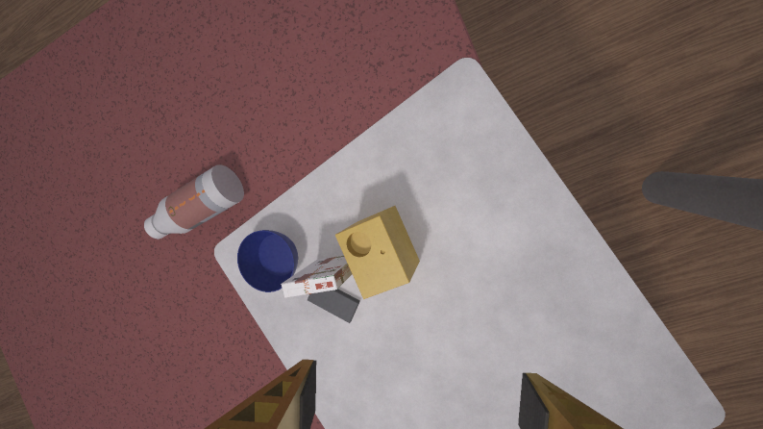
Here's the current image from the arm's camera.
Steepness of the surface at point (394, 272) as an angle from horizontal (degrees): 0 deg
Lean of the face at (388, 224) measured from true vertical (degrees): 1 deg
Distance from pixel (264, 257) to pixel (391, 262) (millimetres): 191 mm
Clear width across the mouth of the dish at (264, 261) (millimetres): 71 mm
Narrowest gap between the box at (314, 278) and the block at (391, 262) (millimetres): 11 mm
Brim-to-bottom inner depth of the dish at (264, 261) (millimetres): 30 mm
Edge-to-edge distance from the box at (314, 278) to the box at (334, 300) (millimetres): 9 mm
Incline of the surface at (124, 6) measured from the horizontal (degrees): 0 deg
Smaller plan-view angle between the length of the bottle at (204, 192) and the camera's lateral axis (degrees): 28 deg
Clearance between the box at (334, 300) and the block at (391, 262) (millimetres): 41 mm
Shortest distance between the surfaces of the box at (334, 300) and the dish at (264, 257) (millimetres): 26 mm
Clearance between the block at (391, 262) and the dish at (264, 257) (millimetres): 75 mm
